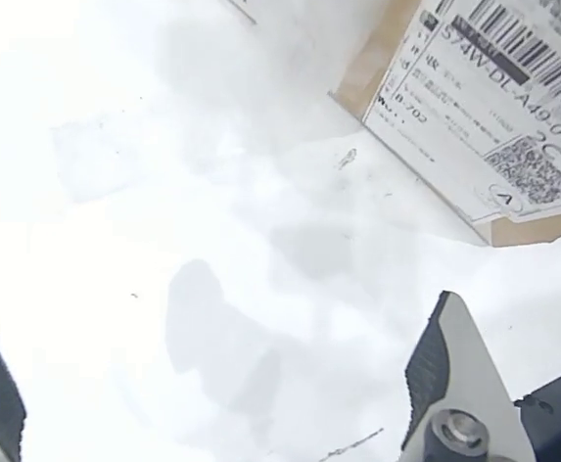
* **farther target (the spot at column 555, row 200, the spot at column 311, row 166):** the spot at column 311, row 166
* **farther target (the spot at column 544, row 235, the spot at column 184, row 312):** the spot at column 184, row 312
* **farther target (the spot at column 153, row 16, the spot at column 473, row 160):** the spot at column 153, row 16
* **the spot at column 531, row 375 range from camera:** 25.1 cm
